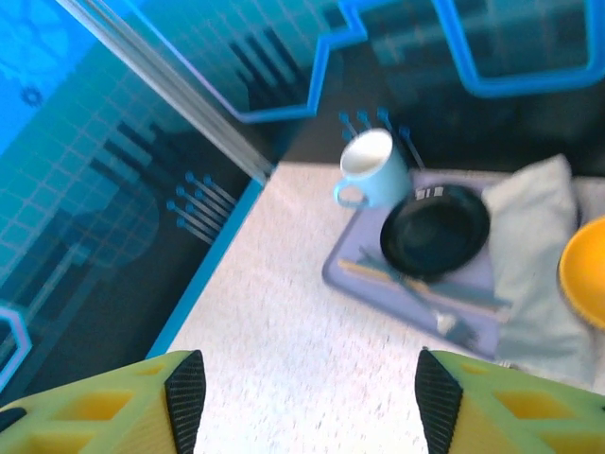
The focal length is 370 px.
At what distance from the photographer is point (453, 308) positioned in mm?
447

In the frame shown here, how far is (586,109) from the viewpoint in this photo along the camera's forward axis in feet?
1.22

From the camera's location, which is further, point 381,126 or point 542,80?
point 381,126

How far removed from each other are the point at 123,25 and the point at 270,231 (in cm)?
45.2

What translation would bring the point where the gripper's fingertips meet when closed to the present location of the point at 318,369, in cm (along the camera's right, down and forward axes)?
(1.9, 16.1, 42.8)

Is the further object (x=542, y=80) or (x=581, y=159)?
(x=581, y=159)

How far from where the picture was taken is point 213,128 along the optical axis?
801mm

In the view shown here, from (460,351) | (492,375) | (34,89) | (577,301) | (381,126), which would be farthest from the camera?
(34,89)

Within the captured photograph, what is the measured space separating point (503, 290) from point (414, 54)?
0.29 meters

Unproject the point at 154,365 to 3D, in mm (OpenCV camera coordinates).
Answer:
(-33, 29, 81)

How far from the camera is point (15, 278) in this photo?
62.0cm

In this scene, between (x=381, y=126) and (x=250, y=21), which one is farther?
(x=381, y=126)

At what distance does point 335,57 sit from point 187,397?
47.9 cm

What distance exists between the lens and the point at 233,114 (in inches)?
30.02

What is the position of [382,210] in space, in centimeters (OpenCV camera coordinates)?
(12.6, -3.3, 59.3)

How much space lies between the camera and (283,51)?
1.697ft

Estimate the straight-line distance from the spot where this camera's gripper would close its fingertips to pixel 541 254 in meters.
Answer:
0.40

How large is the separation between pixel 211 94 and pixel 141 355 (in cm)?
56.3

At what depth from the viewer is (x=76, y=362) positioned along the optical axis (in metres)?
0.70

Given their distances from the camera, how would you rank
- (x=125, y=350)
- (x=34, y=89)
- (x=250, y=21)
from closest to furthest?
(x=250, y=21)
(x=34, y=89)
(x=125, y=350)

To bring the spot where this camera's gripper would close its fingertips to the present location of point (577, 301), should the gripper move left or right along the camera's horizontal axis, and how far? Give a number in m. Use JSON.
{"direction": "right", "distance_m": 0.243}

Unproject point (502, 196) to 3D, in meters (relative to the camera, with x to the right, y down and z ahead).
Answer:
(0.249, -0.043, 0.461)

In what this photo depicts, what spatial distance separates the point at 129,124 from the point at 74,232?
0.739 feet

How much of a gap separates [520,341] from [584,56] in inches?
10.69

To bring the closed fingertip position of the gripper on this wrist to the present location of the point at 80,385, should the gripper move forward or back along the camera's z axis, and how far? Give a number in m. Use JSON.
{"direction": "back", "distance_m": 0.023}

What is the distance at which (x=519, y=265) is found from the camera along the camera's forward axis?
412 mm

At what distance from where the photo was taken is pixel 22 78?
58.7cm
